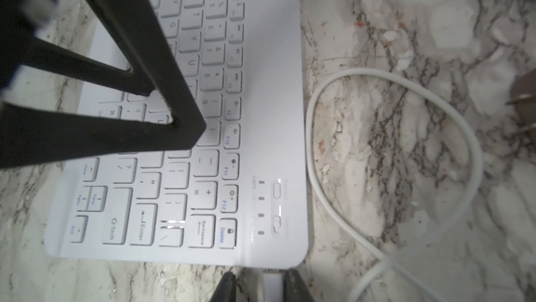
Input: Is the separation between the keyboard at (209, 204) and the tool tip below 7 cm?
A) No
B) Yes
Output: B) Yes
